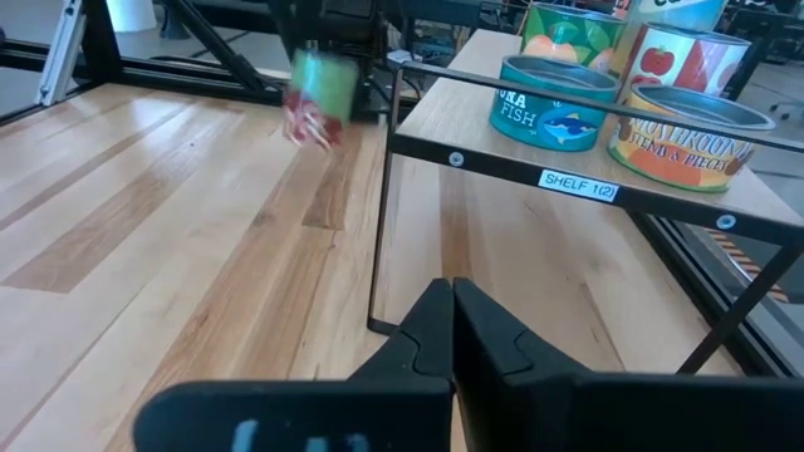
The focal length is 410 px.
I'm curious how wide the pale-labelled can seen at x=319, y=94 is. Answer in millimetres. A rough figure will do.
62mm
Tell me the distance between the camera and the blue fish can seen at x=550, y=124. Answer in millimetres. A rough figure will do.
208mm
